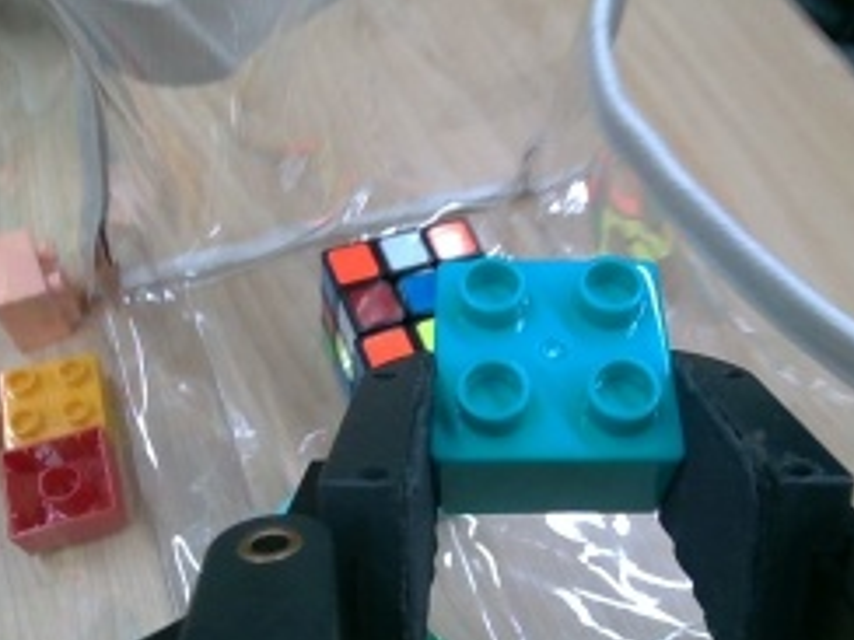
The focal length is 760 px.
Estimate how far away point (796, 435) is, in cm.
7.7
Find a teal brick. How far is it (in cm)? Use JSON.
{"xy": [554, 375], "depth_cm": 9.4}
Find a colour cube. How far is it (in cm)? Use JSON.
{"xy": [393, 299], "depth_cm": 25.9}
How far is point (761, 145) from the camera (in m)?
0.42
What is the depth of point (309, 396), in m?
0.30
